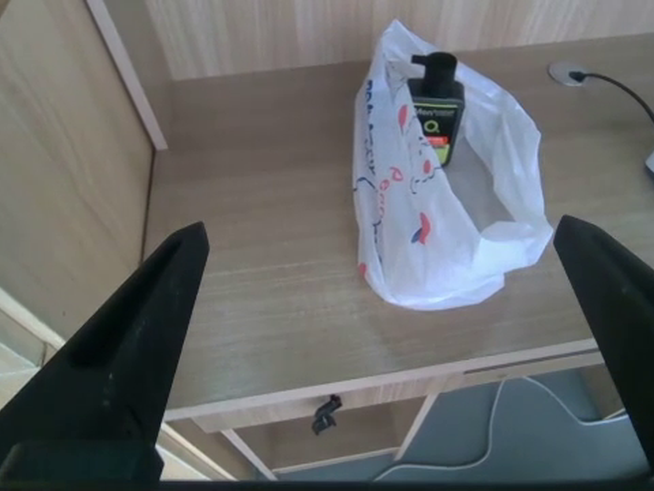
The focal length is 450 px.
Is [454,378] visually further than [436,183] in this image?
Yes

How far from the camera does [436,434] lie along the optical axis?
1.044 meters

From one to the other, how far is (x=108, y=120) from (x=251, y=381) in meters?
0.286

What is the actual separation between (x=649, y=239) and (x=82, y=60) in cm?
59.5

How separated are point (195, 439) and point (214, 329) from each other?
232 mm

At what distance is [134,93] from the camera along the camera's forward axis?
0.502 meters

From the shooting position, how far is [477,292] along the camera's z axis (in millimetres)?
384

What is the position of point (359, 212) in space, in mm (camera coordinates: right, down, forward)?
(35, -33, 460)

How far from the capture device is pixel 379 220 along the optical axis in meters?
0.422

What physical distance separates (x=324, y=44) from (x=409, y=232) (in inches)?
15.69

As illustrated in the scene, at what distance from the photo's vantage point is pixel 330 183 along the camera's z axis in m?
0.536

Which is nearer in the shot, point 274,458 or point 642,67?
point 642,67

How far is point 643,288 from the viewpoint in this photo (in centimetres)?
9.0

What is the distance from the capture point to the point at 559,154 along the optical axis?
21.91 inches

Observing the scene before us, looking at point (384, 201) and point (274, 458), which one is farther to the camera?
point (274, 458)

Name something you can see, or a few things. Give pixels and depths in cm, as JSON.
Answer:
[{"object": "shopping bag", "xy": [447, 218], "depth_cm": 34.0}]

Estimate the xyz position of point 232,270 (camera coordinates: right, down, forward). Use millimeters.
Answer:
(-96, 27, 467)

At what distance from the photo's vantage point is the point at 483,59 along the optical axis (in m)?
0.677
